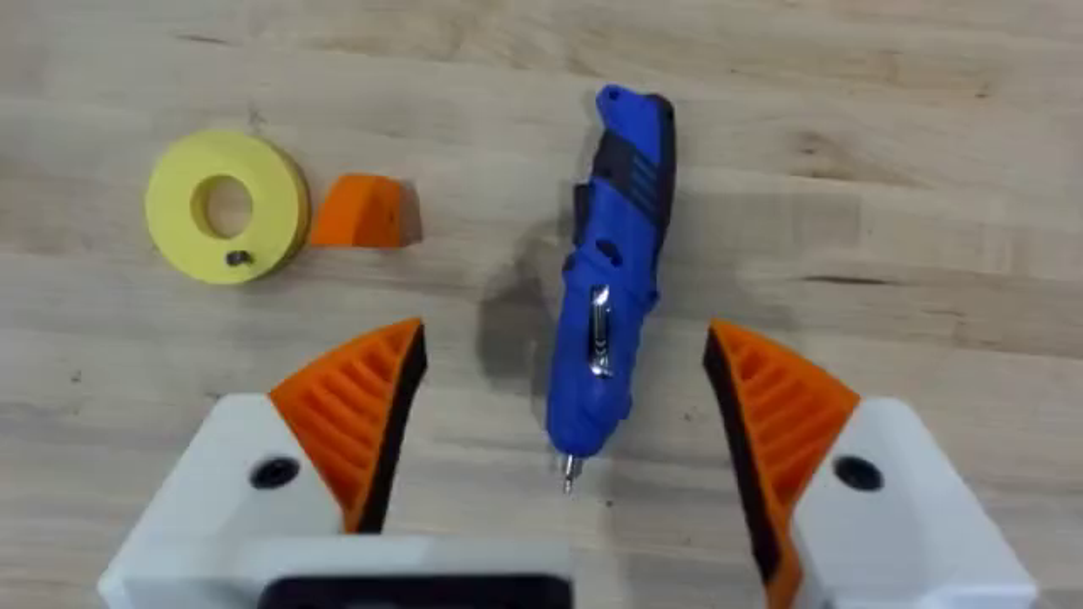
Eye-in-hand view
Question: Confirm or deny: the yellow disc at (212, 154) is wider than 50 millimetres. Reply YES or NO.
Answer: YES

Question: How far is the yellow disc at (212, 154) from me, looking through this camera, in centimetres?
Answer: Depth: 35.4 centimetres.

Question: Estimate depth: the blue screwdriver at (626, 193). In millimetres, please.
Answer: Approximately 330 millimetres.

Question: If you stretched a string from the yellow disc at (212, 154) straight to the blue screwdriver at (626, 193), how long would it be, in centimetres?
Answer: Close to 23.7 centimetres.

